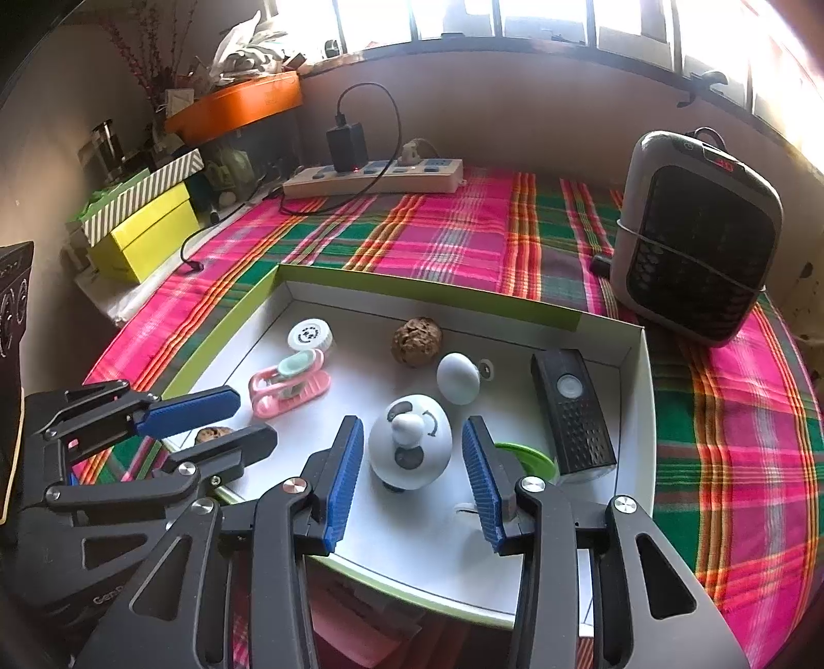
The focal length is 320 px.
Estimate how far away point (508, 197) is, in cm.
33.4
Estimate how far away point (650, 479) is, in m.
0.087
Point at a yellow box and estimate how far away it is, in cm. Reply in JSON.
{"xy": [150, 237], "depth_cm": 32.8}
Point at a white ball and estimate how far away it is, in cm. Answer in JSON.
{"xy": [458, 378], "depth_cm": 14.8}
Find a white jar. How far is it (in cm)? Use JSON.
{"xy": [308, 335], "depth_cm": 18.1}
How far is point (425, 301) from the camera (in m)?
0.185
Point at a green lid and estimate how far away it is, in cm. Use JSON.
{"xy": [530, 457], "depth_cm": 10.8}
